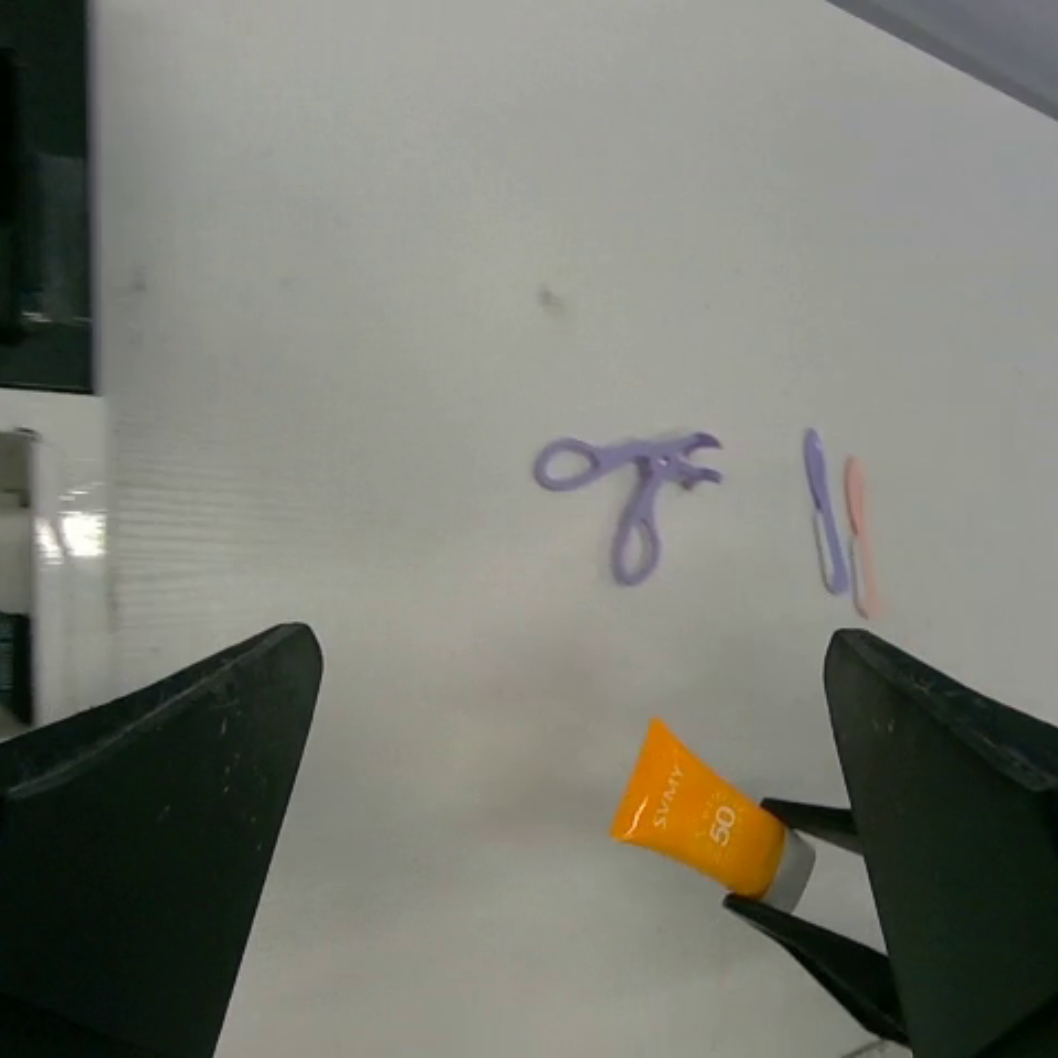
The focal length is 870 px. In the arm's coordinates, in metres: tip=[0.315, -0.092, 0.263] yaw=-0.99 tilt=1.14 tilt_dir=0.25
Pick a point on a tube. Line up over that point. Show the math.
Tube: at (684, 814)
Where the gripper would land: (245, 659)
Gap right in the image: about 0.122 m
Gap up in the image: about -0.055 m
Image right, in the arm's axes = (cos(yaw), sin(yaw)) = (cos(-0.99), sin(-0.99)) = (0.549, -0.836)
Image up, in the arm's axes = (-sin(yaw), cos(yaw)) = (0.836, 0.549)
Move = gap right * image right + gap up * image up = 0.122 * (0.549, -0.836) + (-0.055) * (0.836, 0.549) = (0.021, -0.132) m
New position = tip + move = (0.315, -0.092) + (0.021, -0.132) = (0.336, -0.224) m
Length of the move = sqrt(0.021^2 + (-0.132)^2) = 0.134 m
Lined up to begin with (within 0.02 m)? 0.134 >= 0.02, so no
